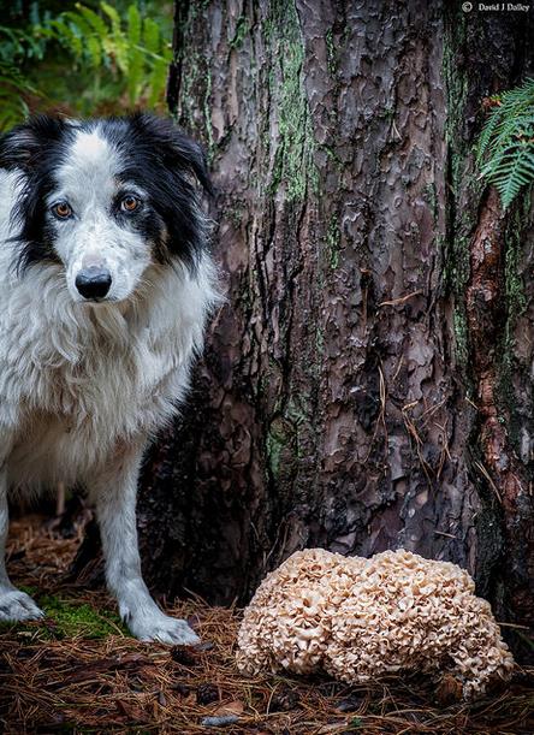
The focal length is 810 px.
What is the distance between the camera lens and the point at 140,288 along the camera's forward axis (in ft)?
11.0

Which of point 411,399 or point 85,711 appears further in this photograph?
point 411,399

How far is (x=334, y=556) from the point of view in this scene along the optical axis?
3.24 metres

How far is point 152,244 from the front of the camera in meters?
3.27

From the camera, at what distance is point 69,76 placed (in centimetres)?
598

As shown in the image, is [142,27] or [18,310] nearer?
[18,310]

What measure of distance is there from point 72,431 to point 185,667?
1.08 m

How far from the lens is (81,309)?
10.8 feet

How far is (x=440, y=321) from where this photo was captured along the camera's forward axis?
3314 millimetres

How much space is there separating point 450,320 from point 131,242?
51.6 inches

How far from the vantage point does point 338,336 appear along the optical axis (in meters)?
3.38

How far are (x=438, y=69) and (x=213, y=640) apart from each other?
8.27 ft

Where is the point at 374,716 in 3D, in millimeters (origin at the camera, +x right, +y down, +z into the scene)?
(368, 1192, 2783)

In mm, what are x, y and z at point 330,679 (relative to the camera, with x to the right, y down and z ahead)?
(234, 1155, 3020)

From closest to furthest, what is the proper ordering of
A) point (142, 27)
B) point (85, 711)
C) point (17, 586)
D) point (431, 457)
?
1. point (85, 711)
2. point (431, 457)
3. point (17, 586)
4. point (142, 27)

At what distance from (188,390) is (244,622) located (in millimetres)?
1091

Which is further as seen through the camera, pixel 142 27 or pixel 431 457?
pixel 142 27

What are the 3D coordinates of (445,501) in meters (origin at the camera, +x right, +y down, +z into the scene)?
(0.73, 0.55, 3.34)

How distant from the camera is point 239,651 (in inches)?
125

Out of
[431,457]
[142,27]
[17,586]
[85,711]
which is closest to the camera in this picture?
[85,711]

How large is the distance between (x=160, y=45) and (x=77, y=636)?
3908 mm

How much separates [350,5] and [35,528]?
151 inches

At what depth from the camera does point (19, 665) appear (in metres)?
3.07
